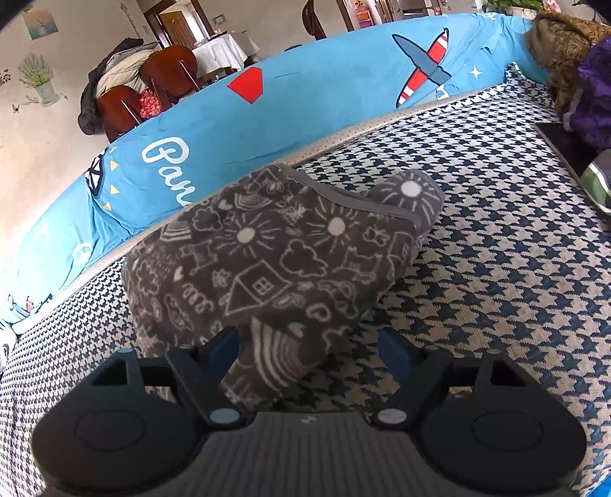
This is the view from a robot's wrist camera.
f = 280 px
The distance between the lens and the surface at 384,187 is 24.5 cm.
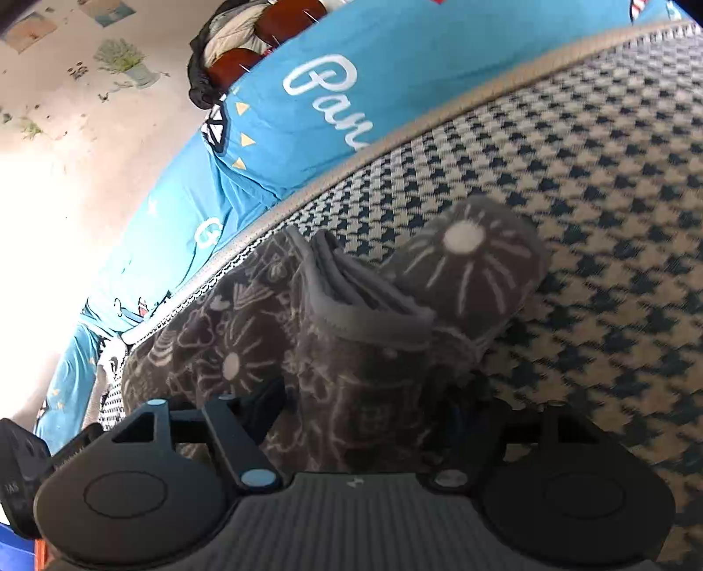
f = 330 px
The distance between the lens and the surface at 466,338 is 11.0 cm.
